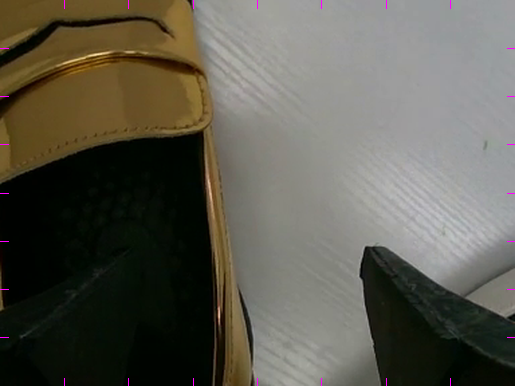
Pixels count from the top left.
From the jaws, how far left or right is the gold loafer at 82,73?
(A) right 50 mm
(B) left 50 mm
B
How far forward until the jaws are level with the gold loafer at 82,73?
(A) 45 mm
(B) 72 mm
A
